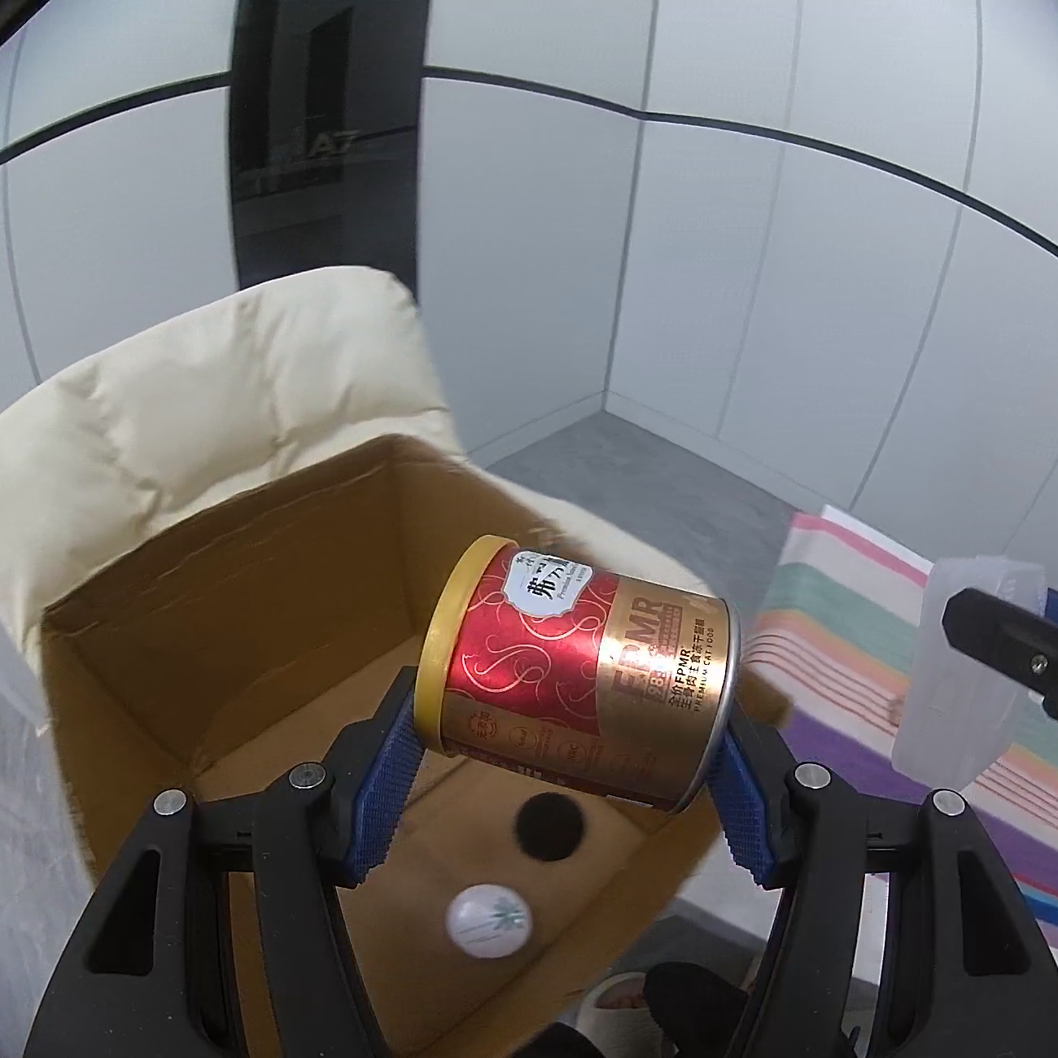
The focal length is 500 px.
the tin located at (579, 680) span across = 6.1 cm
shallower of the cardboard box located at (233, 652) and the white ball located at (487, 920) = the white ball
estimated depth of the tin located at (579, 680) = 9.3 cm
